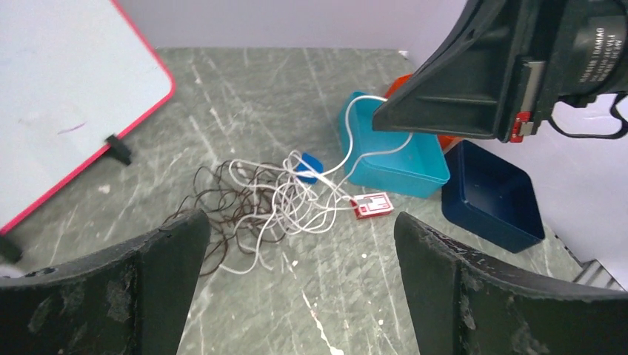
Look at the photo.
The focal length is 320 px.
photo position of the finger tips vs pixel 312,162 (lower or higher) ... lower
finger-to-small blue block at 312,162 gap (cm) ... 37.5
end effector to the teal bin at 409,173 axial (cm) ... 26.9
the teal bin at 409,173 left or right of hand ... right
